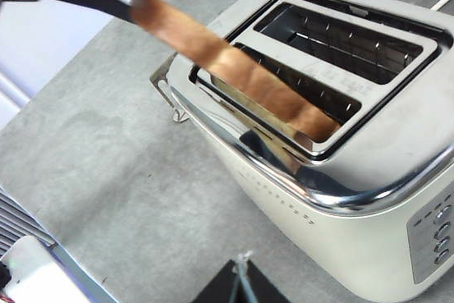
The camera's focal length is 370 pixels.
Q1. Figure out the distance from the fingertips to the slice seen at (240,77). Measure in cm. Use a full sentence.
A1. The separation between the fingertips and the slice seen at (240,77) measures 12.3cm.

Q2. Horizontal and vertical move so the jaws point at the toaster seen at (362,172), in cm? Use a full sentence.
A2. In its own frame, the gripper should go toward the toaster seen at (362,172) by 6.2cm to the right and 1.3cm up.

Q3. How far in front of the end effector tip, along its axis, is the toaster seen at (362,172), in cm? Use a full sentence.
A3. For the fingertips to be even with the toaster seen at (362,172), the arm must advance 7.1cm.

